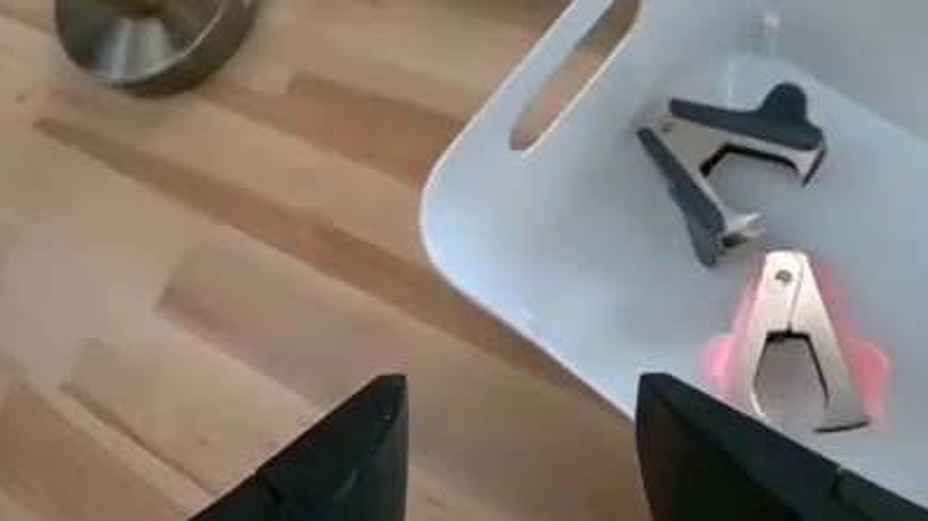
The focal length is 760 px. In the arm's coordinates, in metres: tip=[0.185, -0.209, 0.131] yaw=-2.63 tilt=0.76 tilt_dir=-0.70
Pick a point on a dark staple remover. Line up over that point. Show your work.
Dark staple remover: pixel (729, 141)
Spot straight below the gripper: (638, 474)
Gap right in the image ≈ 0.037 m
Gap up in the image ≈ 0.097 m
Image right, in the arm's axes = (cos(yaw), sin(yaw)) = (cos(-2.63), sin(-2.63)) = (-0.872, -0.490)
Image up, in the arm's axes = (-sin(yaw), cos(yaw)) = (0.490, -0.872)
Move = gap right × image right + gap up × image up = 0.037 × (-0.872, -0.490) + 0.097 × (0.490, -0.872) = (0.015, -0.103) m
Goal = tip + move = (0.185, -0.209) + (0.015, -0.103) = (0.200, -0.312) m
Distance to move = √(0.015² + (-0.103)²) = 0.104 m
Lined up already (within 0.02 m)? 0.104 ≥ 0.02, so no
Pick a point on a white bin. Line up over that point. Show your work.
White bin: pixel (518, 249)
Spot straight below the gripper: (638, 474)
Gap right in the image ≈ -0.031 m
Gap up in the image ≈ 0.071 m
Image right, in the arm's axes = (cos(yaw), sin(yaw)) = (cos(-2.63), sin(-2.63)) = (-0.872, -0.490)
Image up, in the arm's axes = (-sin(yaw), cos(yaw)) = (0.490, -0.872)
Move = gap right × image right + gap up × image up = -0.031 × (-0.872, -0.490) + 0.071 × (0.490, -0.872) = (0.062, -0.047) m
Goal = tip + move = (0.185, -0.209) + (0.062, -0.047) = (0.247, -0.256) m
Distance to move = √(0.062² + (-0.047)²) = 0.078 m
Lined up already (within 0.02 m)? 0.078 ≥ 0.02, so no
